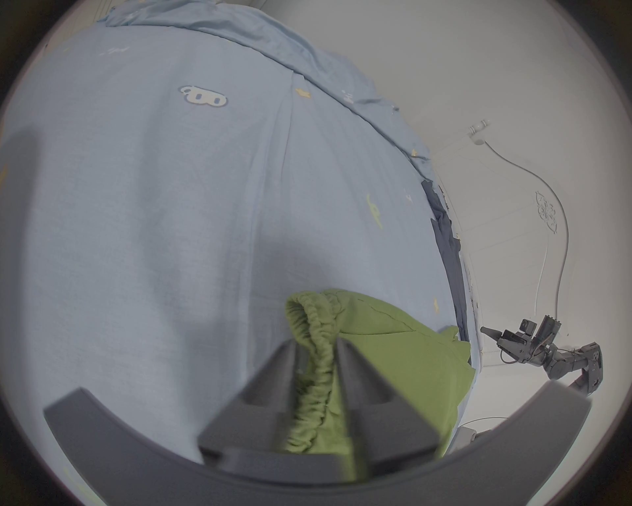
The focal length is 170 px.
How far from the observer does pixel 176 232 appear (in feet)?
0.254

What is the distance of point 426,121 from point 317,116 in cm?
150.5

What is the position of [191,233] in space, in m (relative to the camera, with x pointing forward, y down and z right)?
(0.083, -0.011, -0.070)

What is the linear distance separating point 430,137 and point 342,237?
58.63 inches

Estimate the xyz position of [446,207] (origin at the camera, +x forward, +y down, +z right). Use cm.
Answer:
(85.4, -27.4, 78.5)

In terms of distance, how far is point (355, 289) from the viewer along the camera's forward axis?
0.494 feet

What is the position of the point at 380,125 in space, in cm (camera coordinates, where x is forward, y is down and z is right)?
(40.6, -37.0, 18.6)

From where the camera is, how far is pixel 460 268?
57.5cm

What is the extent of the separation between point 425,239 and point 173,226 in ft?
1.374

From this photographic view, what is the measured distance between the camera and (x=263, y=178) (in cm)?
12.5

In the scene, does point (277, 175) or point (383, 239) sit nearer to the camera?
point (277, 175)

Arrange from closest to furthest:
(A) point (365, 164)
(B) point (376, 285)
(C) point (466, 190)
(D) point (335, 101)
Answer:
(B) point (376, 285), (A) point (365, 164), (D) point (335, 101), (C) point (466, 190)

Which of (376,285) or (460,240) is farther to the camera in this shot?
(460,240)

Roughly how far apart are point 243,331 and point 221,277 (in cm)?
3.2

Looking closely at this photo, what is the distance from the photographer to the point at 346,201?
0.186 m

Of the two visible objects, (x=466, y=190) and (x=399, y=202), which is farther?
(x=466, y=190)

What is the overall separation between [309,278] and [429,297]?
10.24 inches

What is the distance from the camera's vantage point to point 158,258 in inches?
2.69

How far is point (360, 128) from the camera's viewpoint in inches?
12.99

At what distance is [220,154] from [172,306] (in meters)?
0.108

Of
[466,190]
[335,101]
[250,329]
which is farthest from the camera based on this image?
[466,190]

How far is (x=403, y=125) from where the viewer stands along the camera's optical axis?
483 mm

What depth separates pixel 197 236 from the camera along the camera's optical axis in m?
0.084
